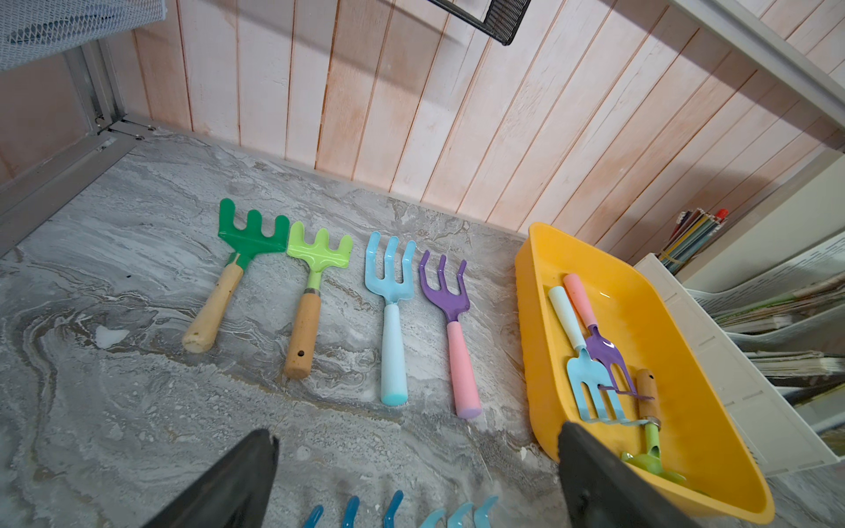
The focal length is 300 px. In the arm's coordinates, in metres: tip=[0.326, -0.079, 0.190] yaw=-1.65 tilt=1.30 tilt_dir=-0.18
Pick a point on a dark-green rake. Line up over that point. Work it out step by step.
Dark-green rake: at (249, 234)
Going straight down, the gripper lands at: (328, 527)
Gap right in the picture: about -0.141 m
Gap up in the picture: about 0.235 m
Picture right, in the arm's axes = (cos(yaw), sin(yaw)) = (cos(-1.65), sin(-1.65)) = (-0.079, -0.997)
Picture up, in the arm's axes = (-sin(yaw), cos(yaw)) = (0.997, -0.079)
Move = gap right * picture right + gap up * picture up = -0.141 * (-0.079, -0.997) + 0.235 * (0.997, -0.079) = (0.245, 0.122) m
New position = tip + move = (0.326, -0.079) + (0.245, 0.122) = (0.571, 0.043) m
Distance to move = sqrt(0.245^2 + 0.122^2) = 0.274 m
Lined up already (within 0.02 m)? 0.274 >= 0.02, so no
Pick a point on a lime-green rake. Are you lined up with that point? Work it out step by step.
Lime-green rake: at (320, 249)
Going straight down, the gripper lands at: (328, 527)
Gap right in the picture: about -0.064 m
Gap up in the picture: about 0.238 m
Picture right, in the arm's axes = (cos(yaw), sin(yaw)) = (cos(-1.65), sin(-1.65)) = (-0.079, -0.997)
Picture up, in the arm's axes = (-sin(yaw), cos(yaw)) = (0.997, -0.079)
Move = gap right * picture right + gap up * picture up = -0.064 * (-0.079, -0.997) + 0.238 * (0.997, -0.079) = (0.242, 0.045) m
New position = tip + move = (0.326, -0.079) + (0.242, 0.045) = (0.568, -0.034) m
Distance to move = sqrt(0.242^2 + 0.045^2) = 0.246 m
Lined up (within 0.02 m)? 0.246 >= 0.02, so no
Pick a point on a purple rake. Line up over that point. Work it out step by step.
Purple rake: at (445, 293)
Going straight down, the gripper lands at: (328, 527)
Gap right in the picture: about 0.106 m
Gap up in the picture: about 0.235 m
Picture right, in the arm's axes = (cos(yaw), sin(yaw)) = (cos(-1.65), sin(-1.65)) = (-0.079, -0.997)
Picture up, in the arm's axes = (-sin(yaw), cos(yaw)) = (0.997, -0.079)
Move = gap right * picture right + gap up * picture up = 0.106 * (-0.079, -0.997) + 0.235 * (0.997, -0.079) = (0.226, -0.124) m
New position = tip + move = (0.326, -0.079) + (0.226, -0.124) = (0.552, -0.203) m
Distance to move = sqrt(0.226^2 + (-0.124)^2) = 0.258 m
Lined up already (within 0.02 m)? 0.258 >= 0.02, so no
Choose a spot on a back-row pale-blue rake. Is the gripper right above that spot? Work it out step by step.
Back-row pale-blue rake: at (390, 273)
Going straight down, the gripper lands at: (328, 527)
Gap right in the picture: about 0.027 m
Gap up in the picture: about 0.242 m
Picture right, in the arm's axes = (cos(yaw), sin(yaw)) = (cos(-1.65), sin(-1.65)) = (-0.079, -0.997)
Picture up, in the arm's axes = (-sin(yaw), cos(yaw)) = (0.997, -0.079)
Move = gap right * picture right + gap up * picture up = 0.027 * (-0.079, -0.997) + 0.242 * (0.997, -0.079) = (0.239, -0.046) m
New position = tip + move = (0.326, -0.079) + (0.239, -0.046) = (0.565, -0.125) m
Distance to move = sqrt(0.239^2 + (-0.046)^2) = 0.243 m
Lined up (within 0.02 m)? 0.243 >= 0.02, so no
